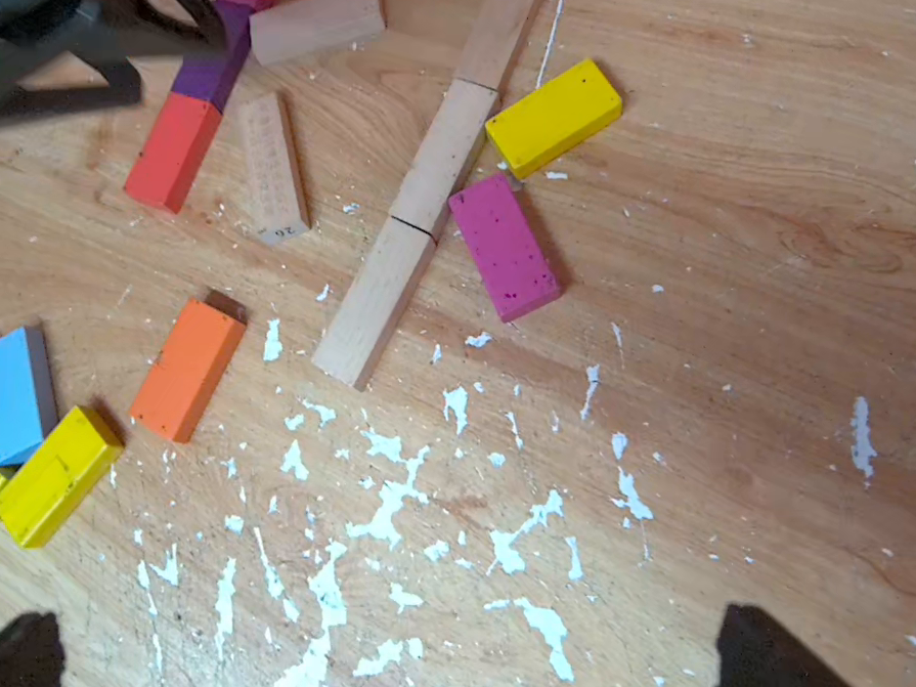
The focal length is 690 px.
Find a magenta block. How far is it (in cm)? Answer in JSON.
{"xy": [505, 248], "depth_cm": 31.5}
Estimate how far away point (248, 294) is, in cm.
35.6
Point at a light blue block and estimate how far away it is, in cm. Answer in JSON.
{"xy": [19, 405], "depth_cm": 35.2}
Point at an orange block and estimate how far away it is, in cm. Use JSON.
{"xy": [204, 337], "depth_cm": 33.9}
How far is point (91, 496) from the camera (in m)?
0.342
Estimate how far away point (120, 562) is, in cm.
32.7
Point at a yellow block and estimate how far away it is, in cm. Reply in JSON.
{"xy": [572, 106], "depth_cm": 33.0}
